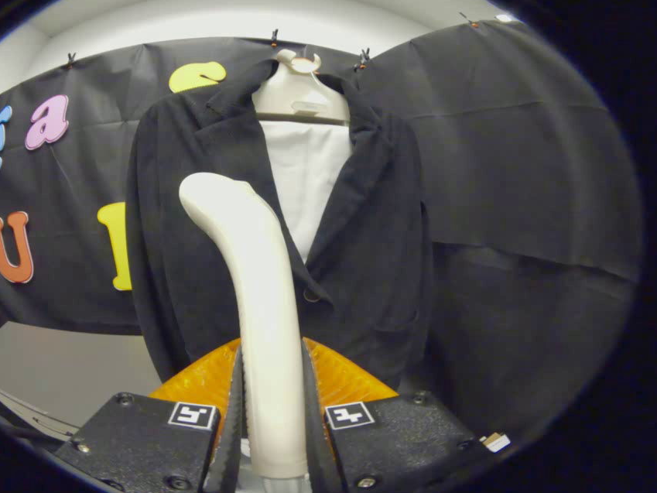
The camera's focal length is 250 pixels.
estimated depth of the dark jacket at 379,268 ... 333 mm.
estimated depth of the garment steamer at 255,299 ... 109 mm.
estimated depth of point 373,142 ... 290 mm.
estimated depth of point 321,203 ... 287 mm.
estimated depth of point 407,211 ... 347 mm.
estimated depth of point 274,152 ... 257 mm.
